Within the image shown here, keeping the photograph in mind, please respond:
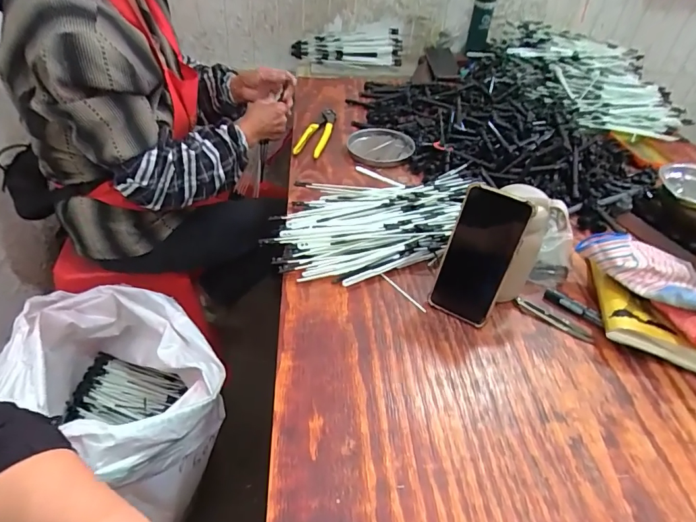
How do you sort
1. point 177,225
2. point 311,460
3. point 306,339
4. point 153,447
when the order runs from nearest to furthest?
1. point 311,460
2. point 306,339
3. point 153,447
4. point 177,225

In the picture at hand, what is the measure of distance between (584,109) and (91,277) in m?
1.148

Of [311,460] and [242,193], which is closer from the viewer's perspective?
[311,460]

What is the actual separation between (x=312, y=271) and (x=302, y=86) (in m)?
0.693

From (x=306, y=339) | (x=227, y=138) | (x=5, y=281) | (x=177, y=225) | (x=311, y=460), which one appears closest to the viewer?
(x=311, y=460)

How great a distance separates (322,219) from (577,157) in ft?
1.626

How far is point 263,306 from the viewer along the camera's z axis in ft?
4.217

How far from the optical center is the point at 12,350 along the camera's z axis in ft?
2.454

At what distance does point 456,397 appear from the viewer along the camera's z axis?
1.512ft

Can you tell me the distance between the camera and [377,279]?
57.9 cm

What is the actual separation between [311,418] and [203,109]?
792 mm

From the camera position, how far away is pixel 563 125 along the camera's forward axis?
0.806 meters

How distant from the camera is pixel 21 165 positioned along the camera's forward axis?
2.697 feet

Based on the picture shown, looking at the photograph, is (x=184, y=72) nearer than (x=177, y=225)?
Yes

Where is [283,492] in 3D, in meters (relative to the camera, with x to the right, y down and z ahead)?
(-0.058, 0.205, 0.376)

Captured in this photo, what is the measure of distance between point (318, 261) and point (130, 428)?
0.409 m

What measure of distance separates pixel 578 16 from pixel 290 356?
1476 millimetres

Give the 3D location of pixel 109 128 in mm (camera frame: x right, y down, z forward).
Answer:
(-366, -203, 650)

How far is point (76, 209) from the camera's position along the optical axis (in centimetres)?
79.5

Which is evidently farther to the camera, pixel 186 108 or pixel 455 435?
pixel 186 108

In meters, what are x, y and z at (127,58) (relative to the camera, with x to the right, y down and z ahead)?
(-0.323, -0.296, 0.621)

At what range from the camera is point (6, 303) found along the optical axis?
1025 millimetres

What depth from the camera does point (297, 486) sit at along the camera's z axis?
38.0cm
